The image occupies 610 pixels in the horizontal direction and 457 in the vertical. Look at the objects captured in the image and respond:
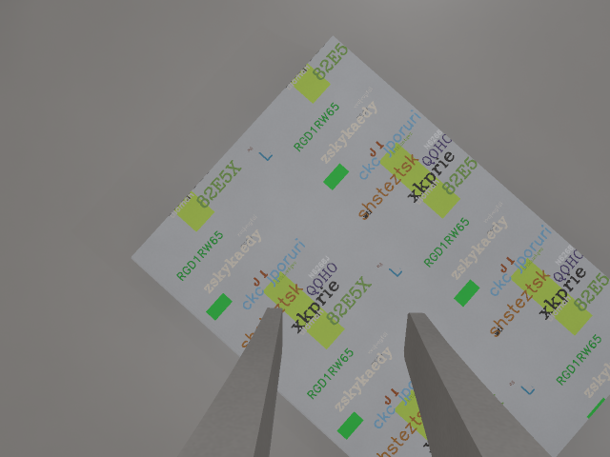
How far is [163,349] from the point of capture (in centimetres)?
23.7

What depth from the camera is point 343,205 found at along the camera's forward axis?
8.64 inches

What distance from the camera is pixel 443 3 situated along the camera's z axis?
244 mm

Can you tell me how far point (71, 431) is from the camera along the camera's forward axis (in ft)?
0.772

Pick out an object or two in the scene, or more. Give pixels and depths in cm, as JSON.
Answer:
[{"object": "book", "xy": [377, 249], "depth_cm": 21.9}]

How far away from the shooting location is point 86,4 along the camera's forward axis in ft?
0.800

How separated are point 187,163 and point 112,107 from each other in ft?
0.168

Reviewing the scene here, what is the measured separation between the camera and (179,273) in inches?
8.58

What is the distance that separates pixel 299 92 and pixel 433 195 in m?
0.084

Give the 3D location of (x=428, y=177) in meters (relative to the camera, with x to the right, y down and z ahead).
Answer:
(0.061, -0.025, 0.220)

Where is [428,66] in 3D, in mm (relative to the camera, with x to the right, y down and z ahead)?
(68, -89, 243)

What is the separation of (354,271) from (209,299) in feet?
0.238

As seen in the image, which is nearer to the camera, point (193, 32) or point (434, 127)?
point (434, 127)

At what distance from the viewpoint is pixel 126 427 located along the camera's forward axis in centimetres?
23.6

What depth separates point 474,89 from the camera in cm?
24.2

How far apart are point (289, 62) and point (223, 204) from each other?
0.089 metres

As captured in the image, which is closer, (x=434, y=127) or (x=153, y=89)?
(x=434, y=127)
